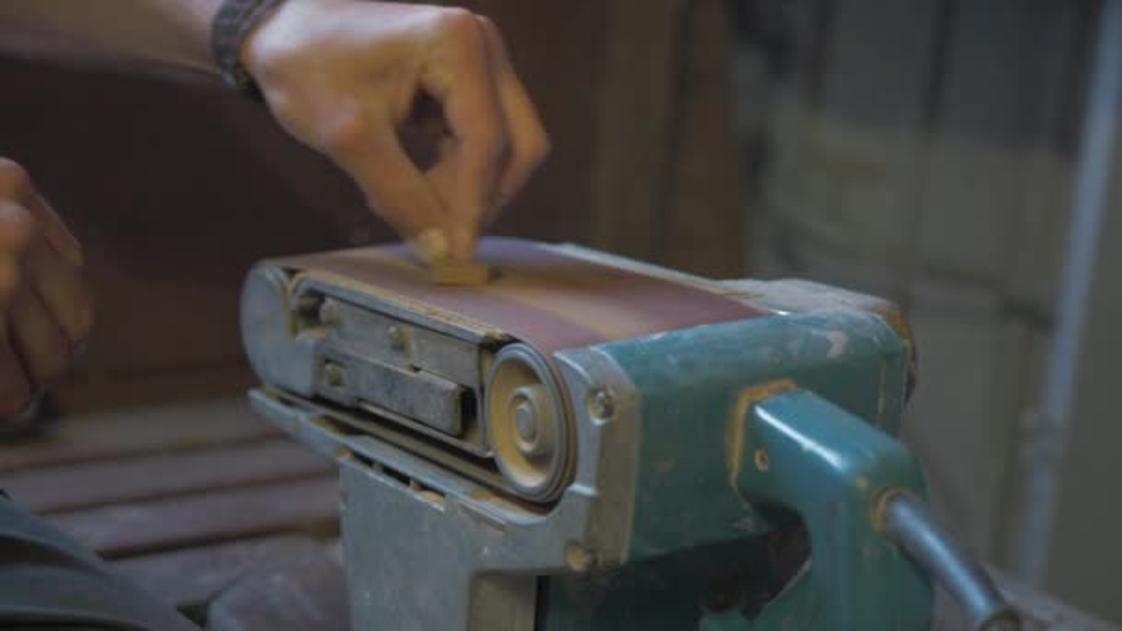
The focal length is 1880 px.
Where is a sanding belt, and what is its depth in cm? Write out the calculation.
Position in the image: (536, 294)
Endpoints: (274, 261), (757, 316)
Span in pixels = √((757 − 274)² + (316 − 261)²) = 486 px
Real span ≈ 19.8 cm
Depth = focal length × real span ÷ span in pixels = 1880 × 19.8 ÷ 486 = 76.6 cm
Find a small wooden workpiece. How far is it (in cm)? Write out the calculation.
Position in the image: (462, 272)
Endpoints: (429, 272), (497, 273)
Span in pixels = √((497 − 429)² + (273 − 272)²) = 68 px
Real span ≈ 2.9 cm
Depth = focal length × real span ÷ span in pixels = 1880 × 2.9 ÷ 68 = 80.2 cm
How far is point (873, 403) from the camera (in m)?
0.719
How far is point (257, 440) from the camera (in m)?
1.113
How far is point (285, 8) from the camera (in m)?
0.840
